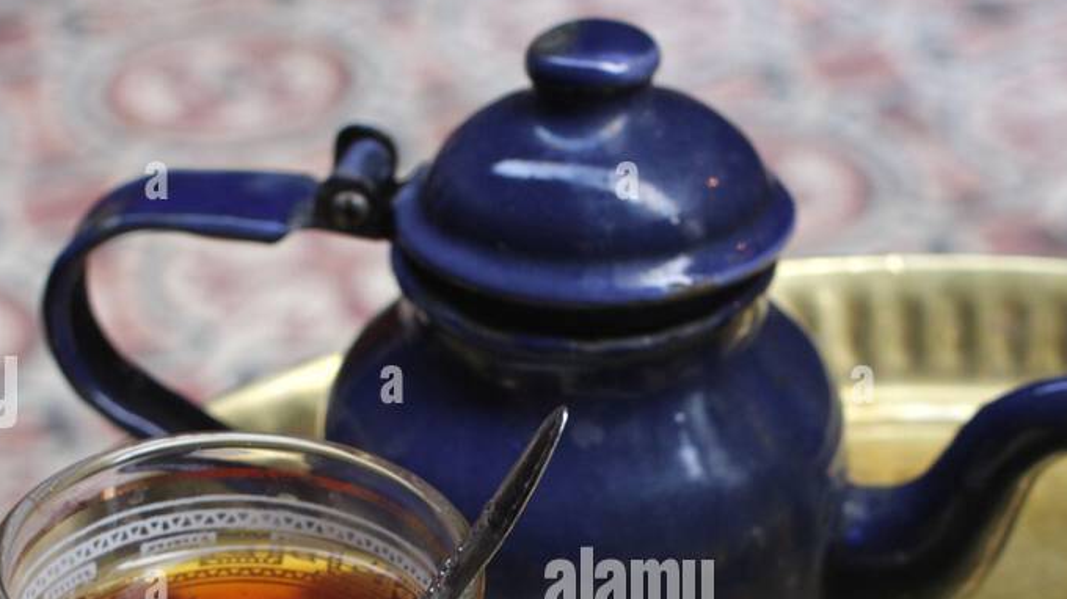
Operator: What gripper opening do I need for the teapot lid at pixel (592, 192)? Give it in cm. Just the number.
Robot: 6.2
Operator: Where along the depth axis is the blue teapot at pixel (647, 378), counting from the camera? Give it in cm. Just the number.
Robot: 59.3
